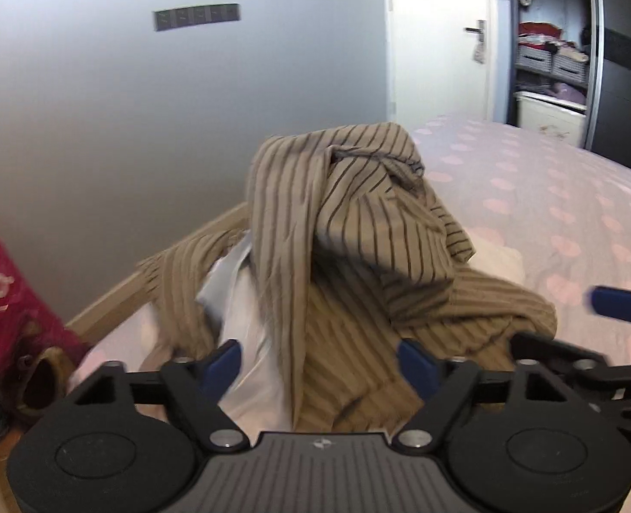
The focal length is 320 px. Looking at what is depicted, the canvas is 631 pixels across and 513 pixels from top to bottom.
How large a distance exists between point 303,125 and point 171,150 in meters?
0.662

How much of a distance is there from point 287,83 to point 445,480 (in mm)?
1505

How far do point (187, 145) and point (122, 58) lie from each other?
1.513ft

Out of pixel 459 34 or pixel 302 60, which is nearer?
pixel 302 60

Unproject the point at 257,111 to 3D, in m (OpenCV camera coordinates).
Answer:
(-0.258, -0.630, 1.279)

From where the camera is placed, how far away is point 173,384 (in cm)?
7.7

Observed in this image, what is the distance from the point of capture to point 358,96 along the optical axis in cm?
160.7

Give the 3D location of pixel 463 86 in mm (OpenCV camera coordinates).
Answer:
(970, -1145, 1741)

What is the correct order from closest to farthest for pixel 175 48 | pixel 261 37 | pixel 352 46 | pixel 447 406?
pixel 447 406 < pixel 175 48 < pixel 261 37 < pixel 352 46

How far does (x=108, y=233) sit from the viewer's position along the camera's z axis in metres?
1.075

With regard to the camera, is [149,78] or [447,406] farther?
[149,78]

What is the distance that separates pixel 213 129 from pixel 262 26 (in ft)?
1.627

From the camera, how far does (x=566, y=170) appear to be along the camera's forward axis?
82.0 cm

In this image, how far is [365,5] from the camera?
4.265 ft

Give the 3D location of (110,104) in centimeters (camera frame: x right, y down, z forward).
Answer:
(-72.9, -53.7, 85.7)

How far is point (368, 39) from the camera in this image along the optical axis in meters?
1.438

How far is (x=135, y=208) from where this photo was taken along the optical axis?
111.8cm

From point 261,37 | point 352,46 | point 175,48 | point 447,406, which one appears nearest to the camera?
point 447,406

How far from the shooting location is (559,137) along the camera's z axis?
1.532 metres

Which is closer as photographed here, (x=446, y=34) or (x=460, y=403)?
(x=460, y=403)

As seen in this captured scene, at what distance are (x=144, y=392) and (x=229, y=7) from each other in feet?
4.472

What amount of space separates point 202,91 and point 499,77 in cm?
174.7

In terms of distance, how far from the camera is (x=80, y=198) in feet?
3.068
